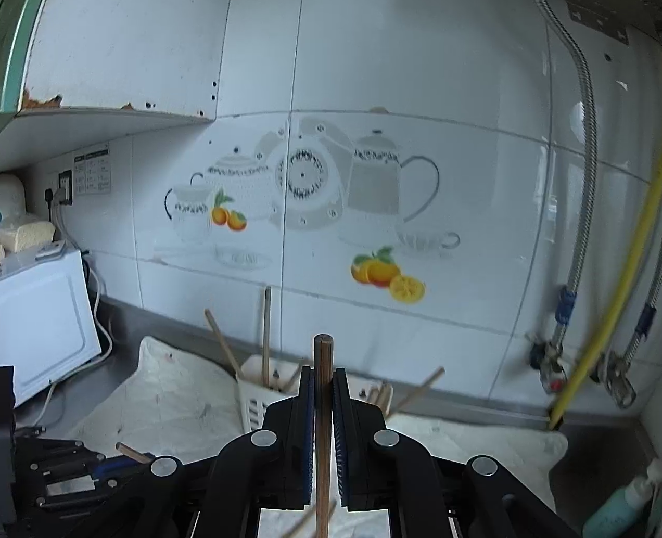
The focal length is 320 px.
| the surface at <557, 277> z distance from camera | 337 mm. |
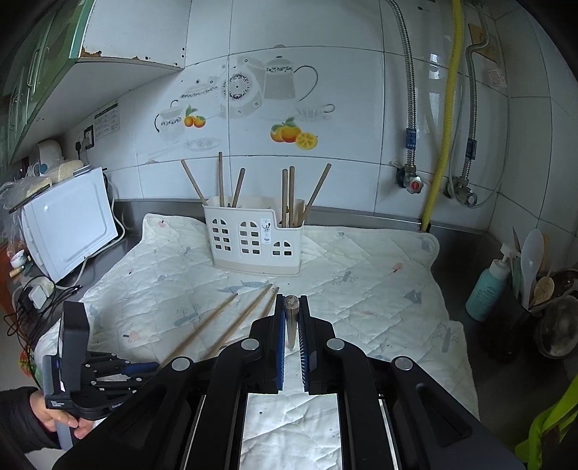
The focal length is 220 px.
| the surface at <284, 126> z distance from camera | 415 mm. |
